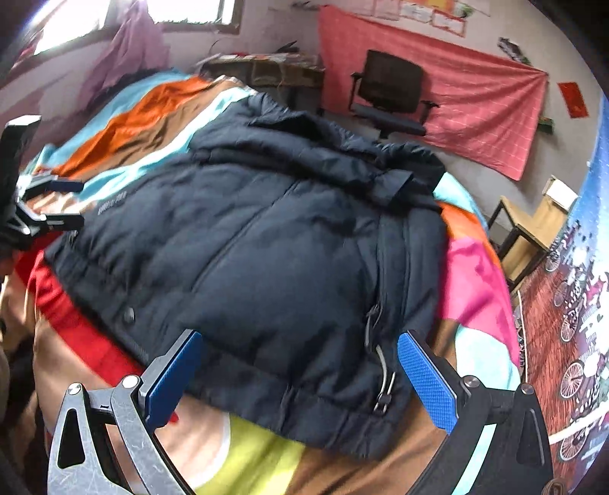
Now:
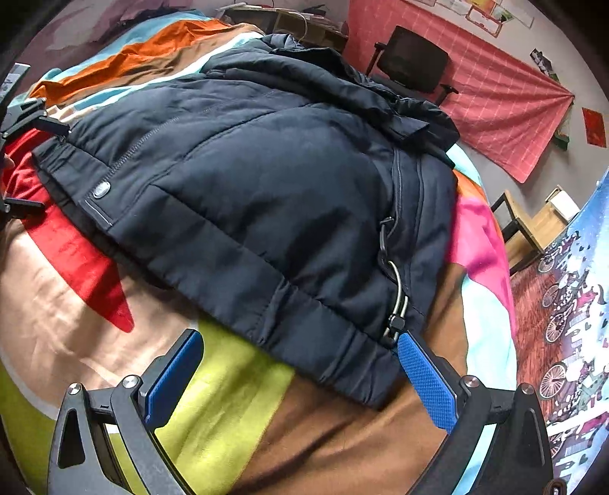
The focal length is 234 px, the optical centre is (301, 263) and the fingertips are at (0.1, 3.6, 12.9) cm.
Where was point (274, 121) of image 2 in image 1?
[261, 234]
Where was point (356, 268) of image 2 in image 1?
[345, 366]
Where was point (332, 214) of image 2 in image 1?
[321, 331]
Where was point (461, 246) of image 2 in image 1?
[452, 299]
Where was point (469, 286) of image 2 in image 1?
[463, 334]
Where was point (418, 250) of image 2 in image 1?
[406, 324]
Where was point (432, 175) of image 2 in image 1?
[418, 237]
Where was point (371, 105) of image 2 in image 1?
[352, 176]
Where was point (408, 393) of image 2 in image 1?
[402, 445]
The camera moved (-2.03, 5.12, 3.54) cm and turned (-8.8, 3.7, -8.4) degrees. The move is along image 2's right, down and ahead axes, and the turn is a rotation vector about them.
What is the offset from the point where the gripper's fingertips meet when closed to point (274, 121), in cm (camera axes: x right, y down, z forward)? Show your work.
In image 1: (261, 234)
Lens distortion: too large to triangulate
Depth by eye ≈ 16.2 cm
Right of the camera ≈ -2.2 cm
Down from the camera ≈ -11.5 cm
From the fingertips = (right, down, depth) - fingertips = (-2.2, -11.5, 16.2) - (0.1, 3.6, 12.9) = (-2.3, -15.1, 3.3) cm
Is that point where the fingertips would close? no
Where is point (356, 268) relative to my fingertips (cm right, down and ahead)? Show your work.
In image 1: (345, 366)
Lens distortion: too large to triangulate
Depth by eye ≈ 13.6 cm
Right of the camera = (x - centre x) * depth / focal length = (356 - 301) * 13.6 / 234 = 3.2 cm
Down from the camera = (y - centre y) * depth / focal length = (268 - 263) * 13.6 / 234 = 0.3 cm
From the fingertips = (right, down, depth) - fingertips = (3.2, 0.3, 13.6) - (0.1, 3.6, 12.9) = (3.1, -3.3, 0.7) cm
Is that point where the fingertips would close? no
